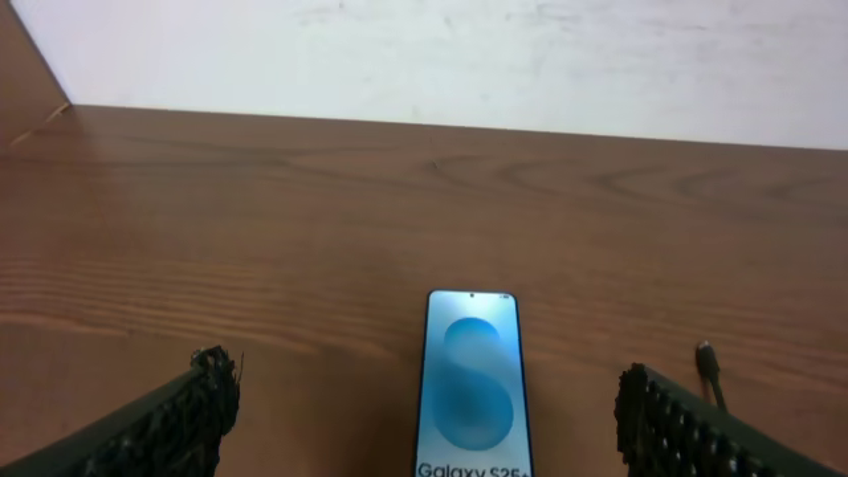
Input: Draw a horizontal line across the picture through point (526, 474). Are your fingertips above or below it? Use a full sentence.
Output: The fingertips appear above point (526, 474) in the picture.
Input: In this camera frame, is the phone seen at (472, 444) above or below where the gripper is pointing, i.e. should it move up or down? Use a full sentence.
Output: Per the wrist feed, pointing the jaws at the phone needs a move down.
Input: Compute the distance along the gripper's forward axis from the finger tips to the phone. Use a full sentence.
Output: The gripper's remaining advance to be level with the phone is 12.1 cm.
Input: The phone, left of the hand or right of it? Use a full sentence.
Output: Compared with the jaws, the phone is off to the right.
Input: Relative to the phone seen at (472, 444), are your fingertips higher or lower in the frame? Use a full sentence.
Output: In the frame, the fingertips appear higher than the phone seen at (472, 444).
